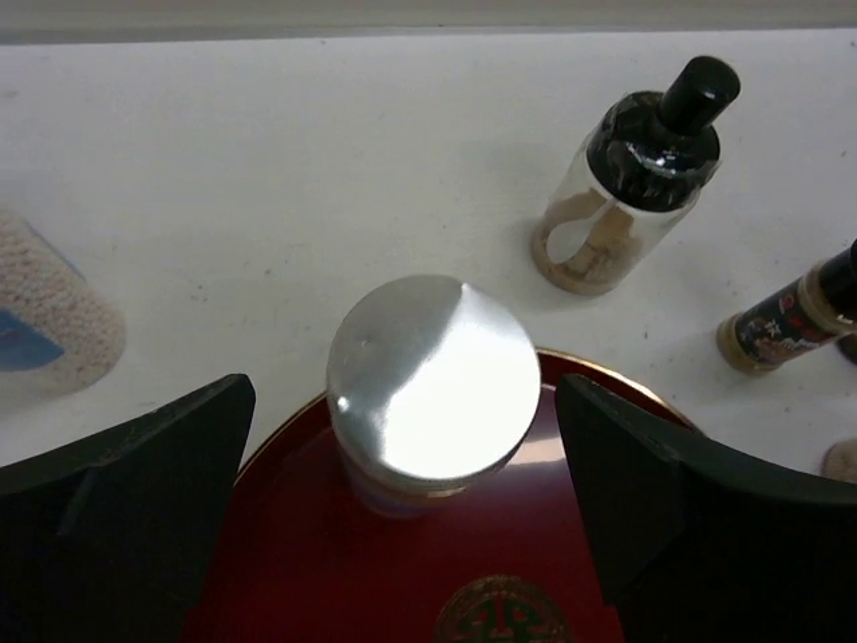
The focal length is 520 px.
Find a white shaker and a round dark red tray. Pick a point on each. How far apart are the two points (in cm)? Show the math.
White shaker: pixel (433, 381), depth ≈ 13.8 cm
Round dark red tray: pixel (308, 561), depth ≈ 25.3 cm
Difference in the image plane ≈ 11.5 cm
Depth difference = 25.3 − 13.8 = 11.5 cm
Distance = √(difference in the image plane² + depth difference²) = √(11.5² + 11.5²) = 16.3 cm
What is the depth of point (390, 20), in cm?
41.5
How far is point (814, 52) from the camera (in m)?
0.452
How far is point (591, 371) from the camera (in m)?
0.285
